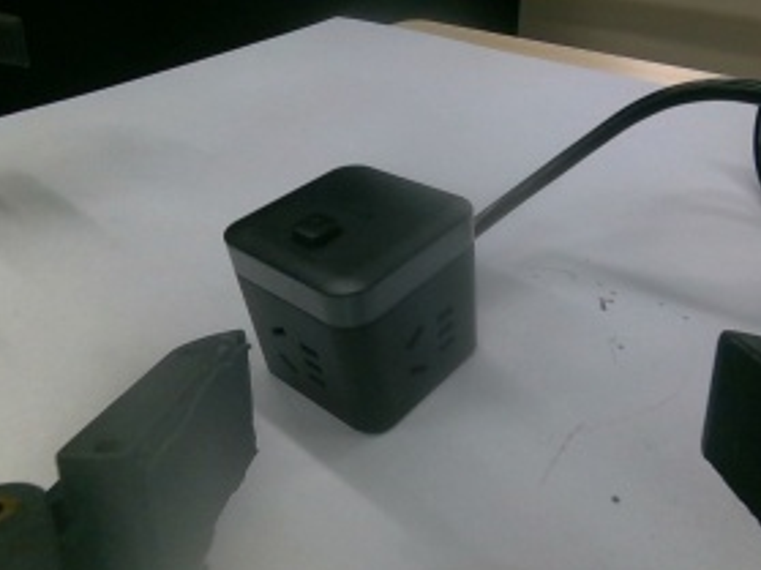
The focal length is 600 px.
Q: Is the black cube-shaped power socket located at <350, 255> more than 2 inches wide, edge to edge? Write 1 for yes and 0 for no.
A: 1
